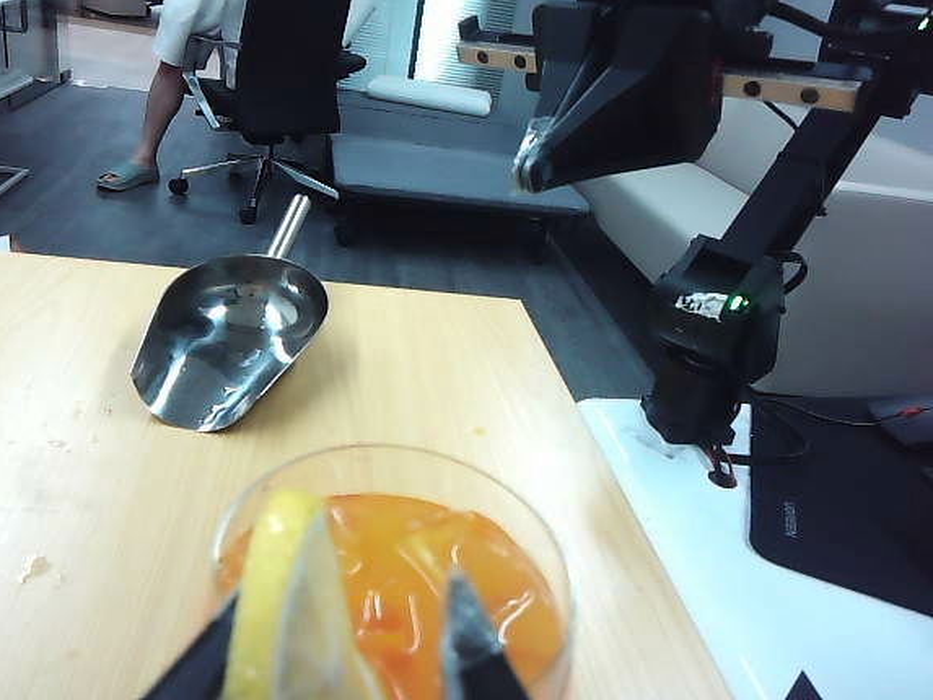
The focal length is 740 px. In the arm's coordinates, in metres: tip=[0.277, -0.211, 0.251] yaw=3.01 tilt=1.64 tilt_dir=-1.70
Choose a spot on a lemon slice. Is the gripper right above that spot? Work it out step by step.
Lemon slice: pixel (293, 650)
Where the gripper would land: (352, 662)
Gap right in the picture ≈ -0.007 m
Gap up in the picture ≈ -0.004 m
Picture right, in the arm's axes = (cos(yaw), sin(yaw)) = (cos(3.01), sin(3.01)) = (-0.991, 0.131)
Picture up, in the arm's axes = (-sin(yaw), cos(yaw)) = (-0.131, -0.991)
Move = gap right * picture right + gap up * picture up = -0.007 * (-0.991, 0.131) + (-0.004) * (-0.131, -0.991) = (0.007, 0.003) m
Target = tip + move = (0.277, -0.211) + (0.007, 0.003) = (0.284, -0.208) m
Distance to move = sqrt(0.007^2 + 0.003^2) = 0.008 m
Lined up (within 0.02 m)? 0.008 < 0.02, so yes
